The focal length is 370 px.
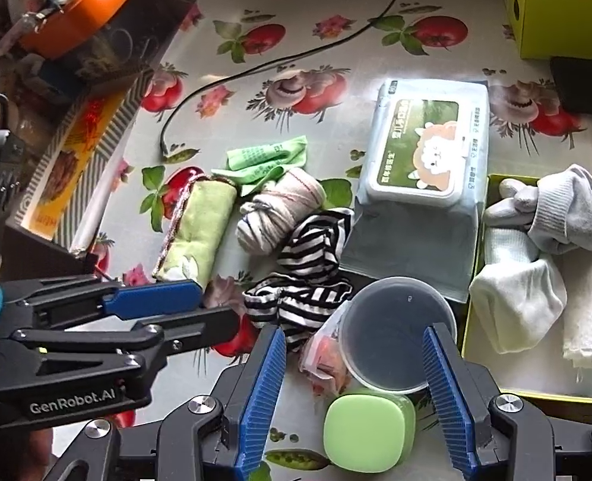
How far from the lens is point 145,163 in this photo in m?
0.459

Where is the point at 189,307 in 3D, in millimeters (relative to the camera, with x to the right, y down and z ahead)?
(-67, 41, 217)

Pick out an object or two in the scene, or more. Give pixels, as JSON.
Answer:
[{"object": "clear round lid", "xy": [395, 333]}]

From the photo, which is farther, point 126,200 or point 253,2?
point 253,2

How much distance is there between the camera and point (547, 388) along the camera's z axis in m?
0.194

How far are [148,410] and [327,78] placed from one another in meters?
0.406

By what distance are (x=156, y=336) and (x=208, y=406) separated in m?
0.070

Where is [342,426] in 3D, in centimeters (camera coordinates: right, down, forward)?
(2.4, 10.9, 19.4)

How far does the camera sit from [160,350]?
142mm

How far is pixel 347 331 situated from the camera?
0.214 metres

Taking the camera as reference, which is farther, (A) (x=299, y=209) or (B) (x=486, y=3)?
(B) (x=486, y=3)

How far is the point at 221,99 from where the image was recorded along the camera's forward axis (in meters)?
0.446

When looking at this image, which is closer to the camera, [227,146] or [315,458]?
[315,458]

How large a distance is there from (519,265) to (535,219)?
1.22 inches

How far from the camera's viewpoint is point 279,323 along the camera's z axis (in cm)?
27.6

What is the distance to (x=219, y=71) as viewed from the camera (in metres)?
0.474

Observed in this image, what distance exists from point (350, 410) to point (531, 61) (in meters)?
0.378

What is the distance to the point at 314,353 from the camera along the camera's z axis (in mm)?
215
